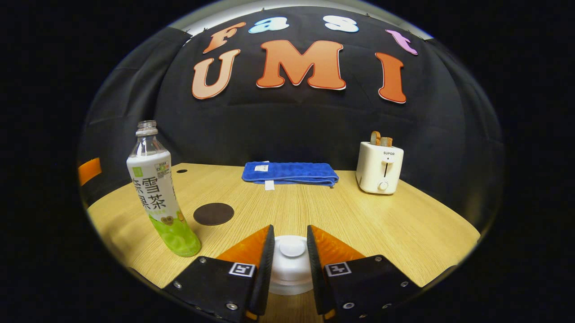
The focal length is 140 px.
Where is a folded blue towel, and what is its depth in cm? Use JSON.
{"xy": [289, 173], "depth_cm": 56.9}
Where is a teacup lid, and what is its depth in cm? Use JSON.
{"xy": [292, 247], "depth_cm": 12.6}
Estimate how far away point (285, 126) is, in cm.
62.2
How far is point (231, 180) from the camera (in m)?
0.535
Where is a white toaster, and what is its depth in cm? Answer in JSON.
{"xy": [379, 168], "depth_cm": 38.3}
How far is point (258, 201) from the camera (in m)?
0.381
